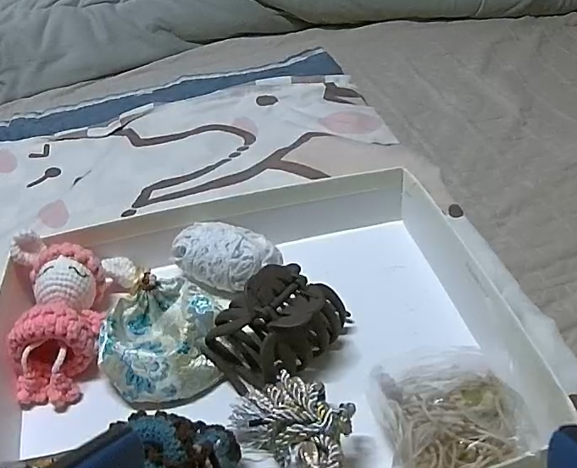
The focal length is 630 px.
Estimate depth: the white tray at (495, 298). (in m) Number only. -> 0.370
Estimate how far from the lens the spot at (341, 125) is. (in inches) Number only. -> 24.8
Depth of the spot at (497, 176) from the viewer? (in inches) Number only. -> 23.3
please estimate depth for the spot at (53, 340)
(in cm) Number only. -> 39.2
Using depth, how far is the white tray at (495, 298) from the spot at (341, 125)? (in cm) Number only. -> 30.8
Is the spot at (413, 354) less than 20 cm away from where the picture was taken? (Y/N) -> N.
